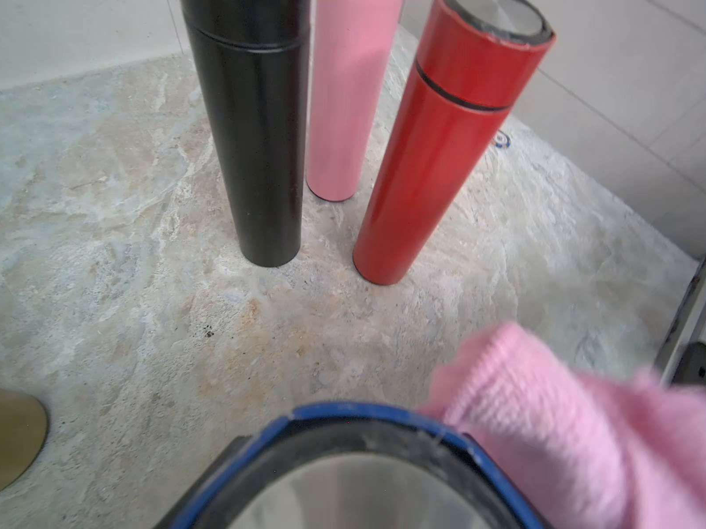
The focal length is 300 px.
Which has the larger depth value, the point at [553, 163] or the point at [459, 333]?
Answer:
point at [553, 163]
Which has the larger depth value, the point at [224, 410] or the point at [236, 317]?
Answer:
point at [236, 317]
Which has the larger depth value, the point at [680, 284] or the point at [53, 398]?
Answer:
point at [680, 284]
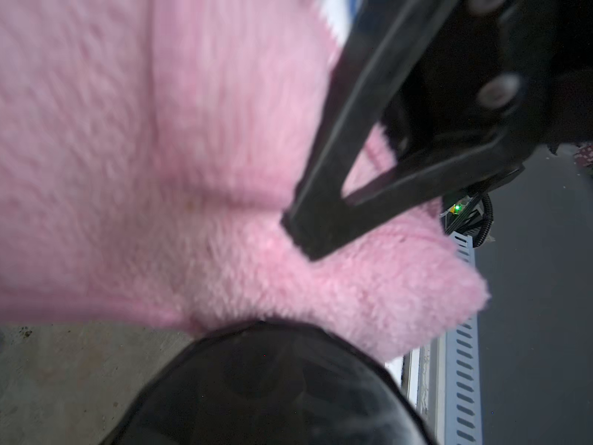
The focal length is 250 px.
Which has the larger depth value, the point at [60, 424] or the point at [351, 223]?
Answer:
point at [60, 424]
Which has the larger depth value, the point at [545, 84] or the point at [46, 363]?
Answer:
point at [46, 363]
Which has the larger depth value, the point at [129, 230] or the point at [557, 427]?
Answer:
point at [557, 427]
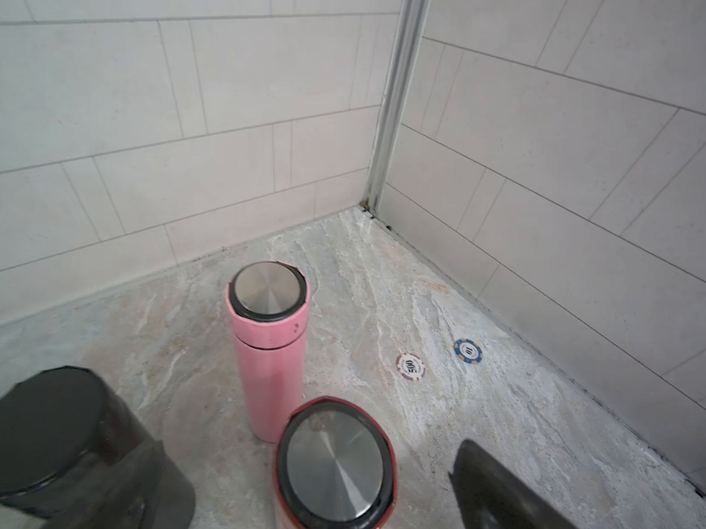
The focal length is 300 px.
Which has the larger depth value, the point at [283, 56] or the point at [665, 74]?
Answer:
point at [283, 56]
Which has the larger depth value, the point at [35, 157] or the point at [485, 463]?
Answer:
point at [35, 157]
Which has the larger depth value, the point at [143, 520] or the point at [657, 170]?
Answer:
point at [657, 170]
